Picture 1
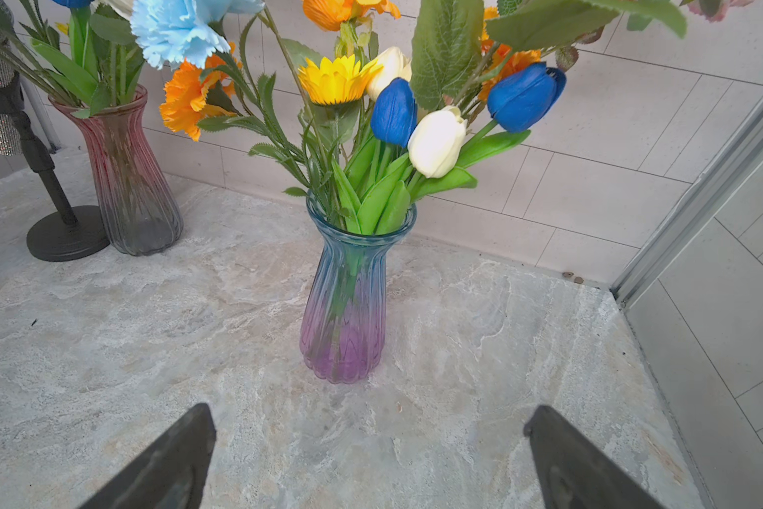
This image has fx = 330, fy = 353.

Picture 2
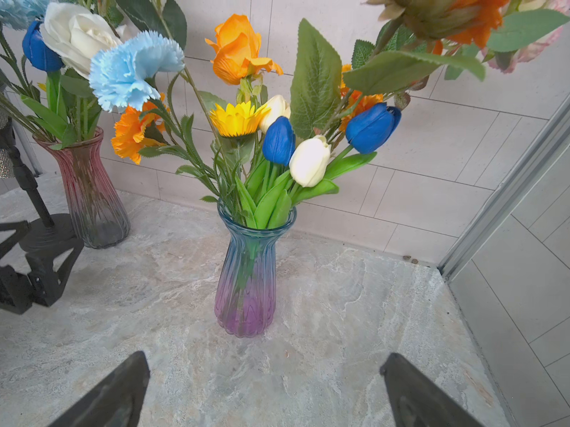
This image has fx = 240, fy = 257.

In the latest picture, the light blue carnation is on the left.
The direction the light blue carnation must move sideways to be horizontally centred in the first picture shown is right.
